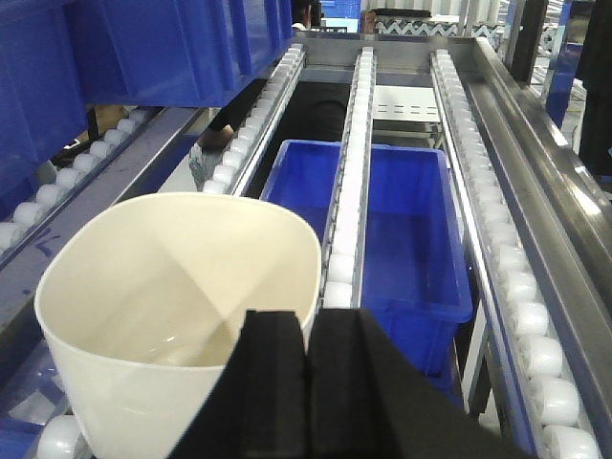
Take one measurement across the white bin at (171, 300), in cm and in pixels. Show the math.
Real size ≈ 14.3 cm
Endpoints: (66, 392), (280, 207)
Size in the image = √((280 − 66)² + (392 − 207)²) = 283 px
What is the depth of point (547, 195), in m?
0.522
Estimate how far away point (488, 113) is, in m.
0.817
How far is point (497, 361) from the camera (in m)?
0.365
